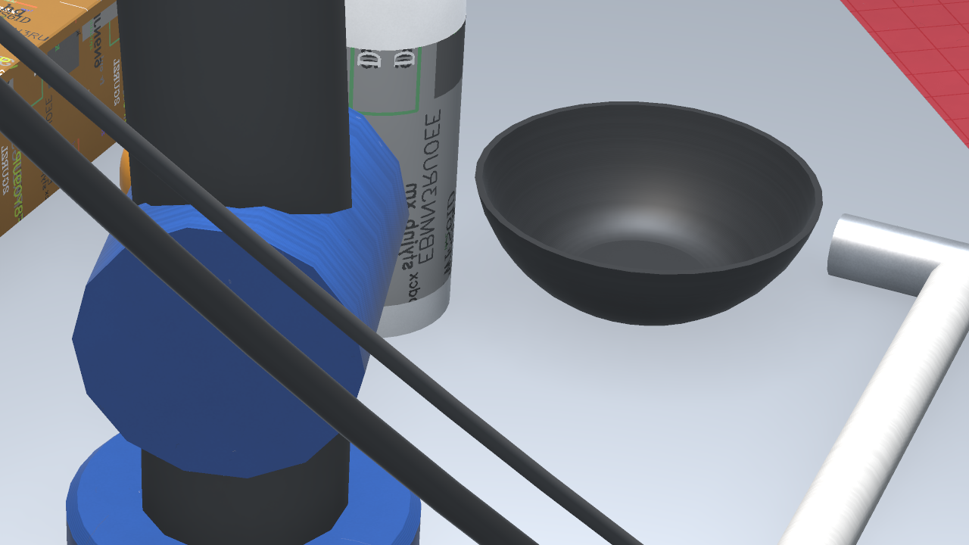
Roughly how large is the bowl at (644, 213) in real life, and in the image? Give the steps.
Actual size ≈ 13.4 cm
Opposite edges: (481, 201), (814, 226)
Size in pixels = sqrt((814 - 481)^2 + (226 - 201)^2) = 334 px
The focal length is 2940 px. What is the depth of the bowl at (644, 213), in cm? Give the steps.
Depth = focal length * actual size / size in pixels = 2940 * 13.4 / 334 = 118.0 cm
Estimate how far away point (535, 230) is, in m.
1.236
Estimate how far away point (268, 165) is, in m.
0.921
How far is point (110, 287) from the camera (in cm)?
92.8
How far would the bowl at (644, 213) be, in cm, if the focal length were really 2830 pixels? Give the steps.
Depth = focal length * actual size / size in pixels = 2830 * 13.4 / 334 = 113.5 cm
